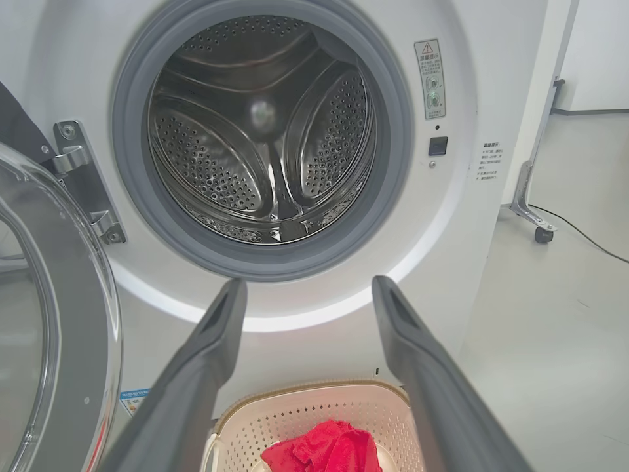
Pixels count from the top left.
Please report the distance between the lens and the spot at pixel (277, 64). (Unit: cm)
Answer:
The spot at pixel (277, 64) sits about 37.2 cm away.
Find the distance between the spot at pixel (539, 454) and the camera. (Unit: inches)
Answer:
The camera is 21.2 in from the spot at pixel (539, 454).
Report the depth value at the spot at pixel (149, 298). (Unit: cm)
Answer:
That's 41.5 cm.
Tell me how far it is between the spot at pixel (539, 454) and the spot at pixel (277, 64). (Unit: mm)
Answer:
The distance is about 750 mm.
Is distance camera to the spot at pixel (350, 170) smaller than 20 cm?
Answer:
nope
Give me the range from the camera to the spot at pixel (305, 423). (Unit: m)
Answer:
It's roughly 0.490 m from the lens.
